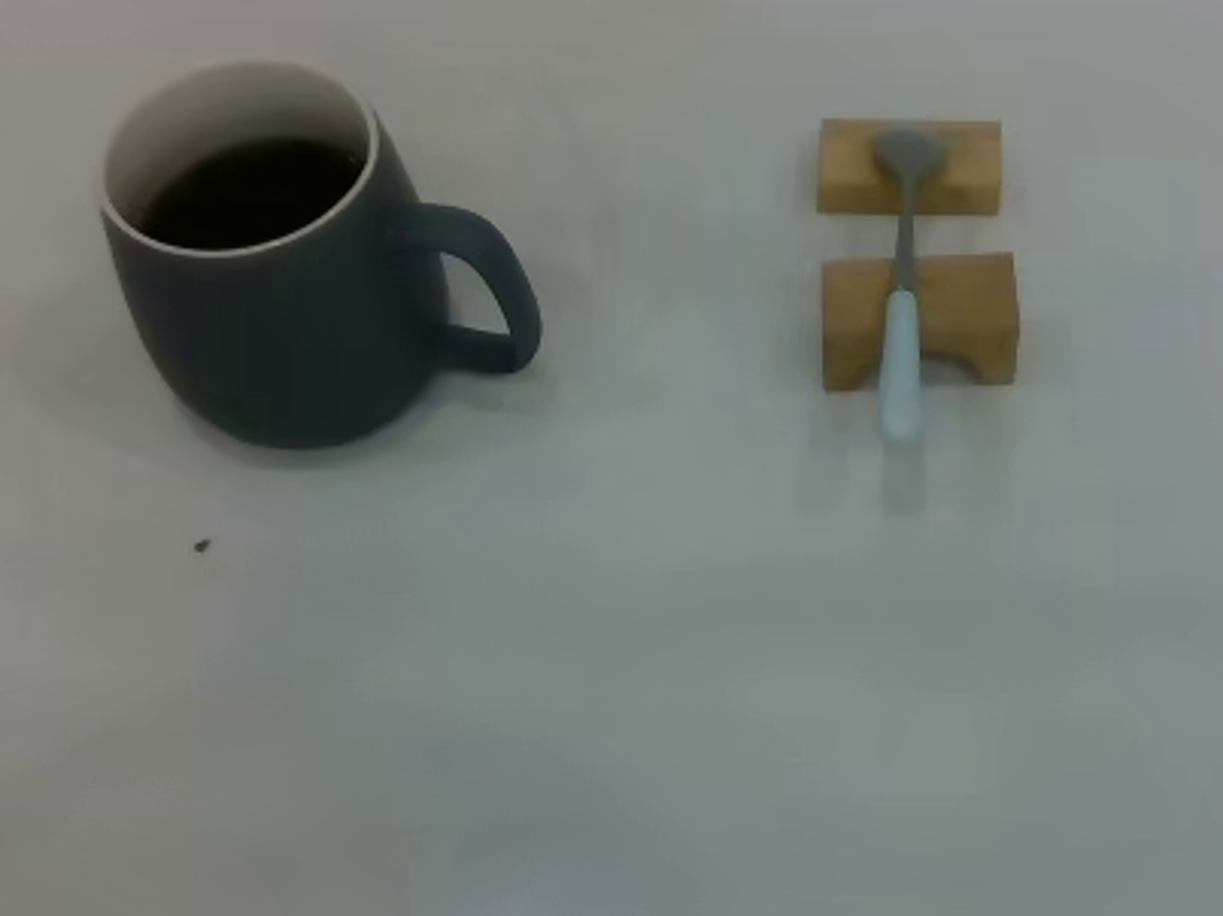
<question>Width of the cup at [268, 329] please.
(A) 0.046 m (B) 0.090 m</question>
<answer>B</answer>
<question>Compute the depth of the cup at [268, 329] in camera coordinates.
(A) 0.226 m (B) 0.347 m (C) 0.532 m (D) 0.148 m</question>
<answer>C</answer>
